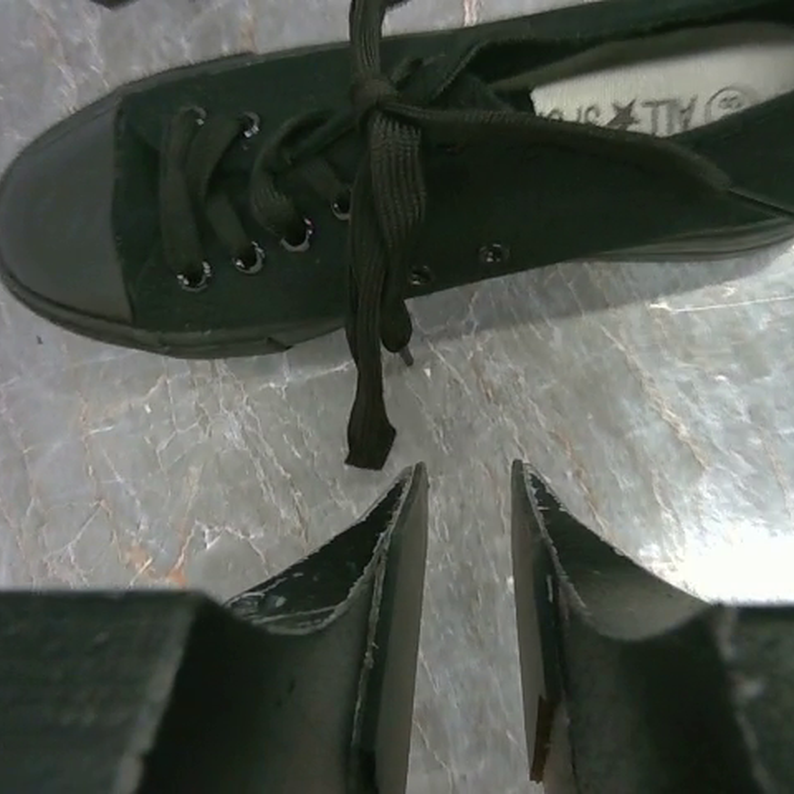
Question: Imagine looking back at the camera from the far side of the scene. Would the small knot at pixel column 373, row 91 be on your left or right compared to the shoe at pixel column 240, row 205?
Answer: left

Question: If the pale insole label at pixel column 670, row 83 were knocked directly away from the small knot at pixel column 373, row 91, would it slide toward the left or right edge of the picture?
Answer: right

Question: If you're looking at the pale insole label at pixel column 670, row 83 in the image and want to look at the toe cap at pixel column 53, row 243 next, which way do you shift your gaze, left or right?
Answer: left

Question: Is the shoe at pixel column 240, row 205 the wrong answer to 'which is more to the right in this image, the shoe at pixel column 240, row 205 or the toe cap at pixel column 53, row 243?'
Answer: no

